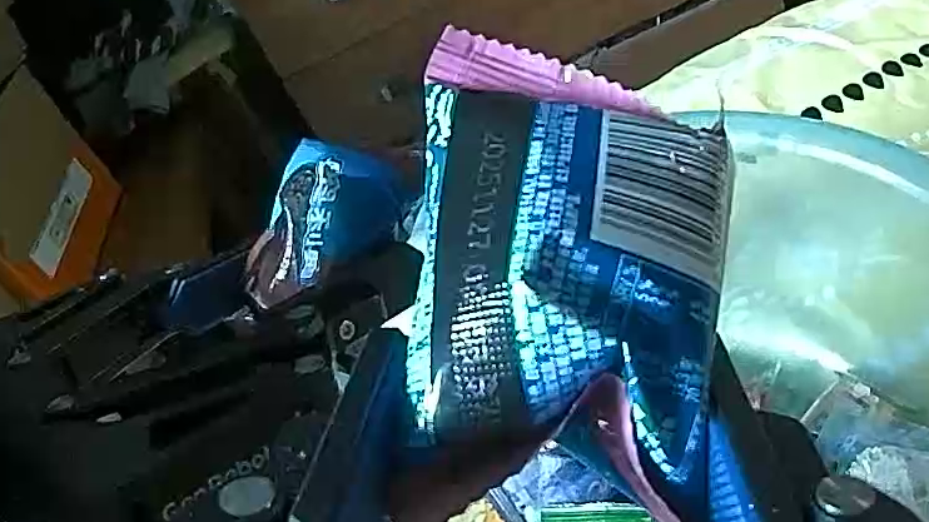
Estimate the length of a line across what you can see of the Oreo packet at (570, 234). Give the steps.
Actual size: about 4.6 cm
Opposite edges: (554, 432), (581, 105)
Size in the image = sqrt((581 - 554)^2 + (432 - 105)^2) = 328 px
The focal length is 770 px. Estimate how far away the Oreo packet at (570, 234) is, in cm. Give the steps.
Depth = focal length * actual size / size in the image = 770 * 4.6 / 328 = 10.8 cm
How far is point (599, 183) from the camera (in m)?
0.11
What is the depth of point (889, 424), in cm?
26.9
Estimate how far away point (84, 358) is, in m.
0.17
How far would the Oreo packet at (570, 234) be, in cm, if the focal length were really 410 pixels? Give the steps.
Depth = focal length * actual size / size in the image = 410 * 4.6 / 328 = 5.7 cm
